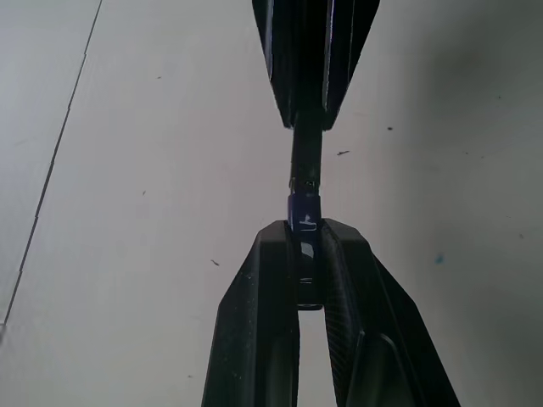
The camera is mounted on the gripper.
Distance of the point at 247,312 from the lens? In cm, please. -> 6
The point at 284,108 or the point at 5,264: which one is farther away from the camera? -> point at 5,264
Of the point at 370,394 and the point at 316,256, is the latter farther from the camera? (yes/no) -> Yes
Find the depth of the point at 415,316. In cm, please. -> 6
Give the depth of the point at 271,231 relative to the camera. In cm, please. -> 9
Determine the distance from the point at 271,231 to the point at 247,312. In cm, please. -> 3
